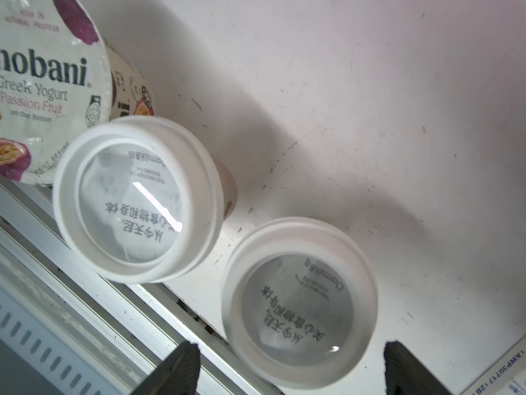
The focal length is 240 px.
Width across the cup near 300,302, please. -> ~6.6 cm.
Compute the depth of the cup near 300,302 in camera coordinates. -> ~10.8 cm.
